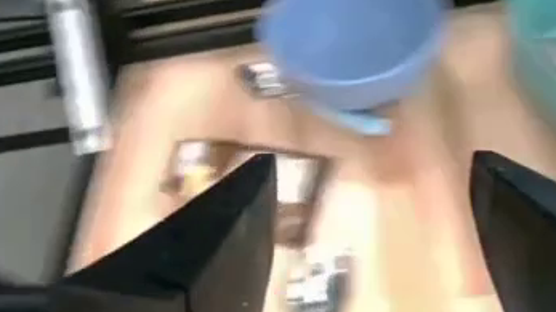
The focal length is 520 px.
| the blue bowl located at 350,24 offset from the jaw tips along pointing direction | 0.376 m. |
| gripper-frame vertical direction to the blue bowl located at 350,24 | Down. |
